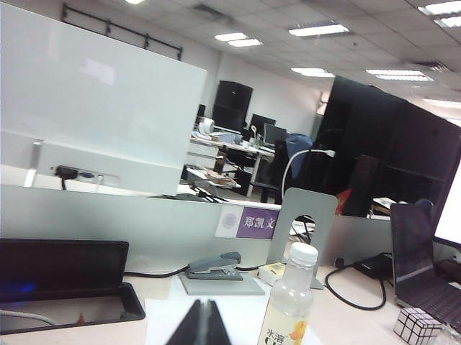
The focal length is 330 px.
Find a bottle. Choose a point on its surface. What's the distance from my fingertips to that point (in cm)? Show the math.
Where the fingertips would meet: at (204, 304), depth ≈ 9.5 cm
Bottle: at (289, 308), depth ≈ 46.8 cm
Ahead = object depth − fingertip depth = 46.8 − 9.5 = 37.3 cm
Right of the fingertips ≈ 8.4 cm
Down from the fingertips ≈ 15.6 cm
Straight-line distance = √(ahead² + right² + down²) = √(37.3² + 8.4² + 15.6²) = 41.3 cm
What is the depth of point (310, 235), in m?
1.147
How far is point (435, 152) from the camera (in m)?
1.358
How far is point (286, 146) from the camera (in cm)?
333.8
